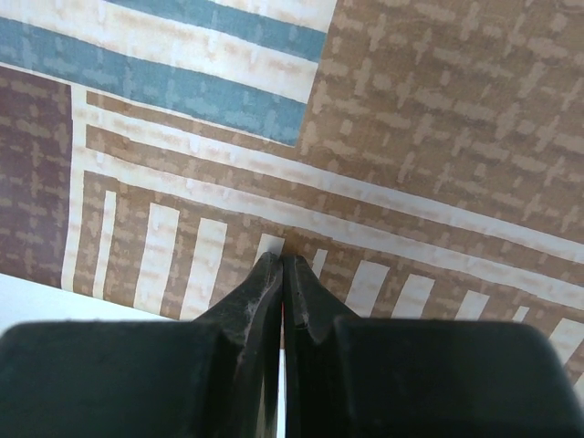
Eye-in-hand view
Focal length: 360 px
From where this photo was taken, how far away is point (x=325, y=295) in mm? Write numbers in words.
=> ninety-seven millimetres
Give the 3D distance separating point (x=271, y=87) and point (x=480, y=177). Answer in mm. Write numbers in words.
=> eighty-one millimetres
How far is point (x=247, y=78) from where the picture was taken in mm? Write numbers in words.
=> one hundred twenty-two millimetres
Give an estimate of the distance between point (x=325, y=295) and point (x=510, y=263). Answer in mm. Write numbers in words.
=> ninety millimetres
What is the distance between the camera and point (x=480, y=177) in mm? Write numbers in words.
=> one hundred thirty millimetres
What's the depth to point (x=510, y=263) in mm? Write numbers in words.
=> one hundred forty-two millimetres
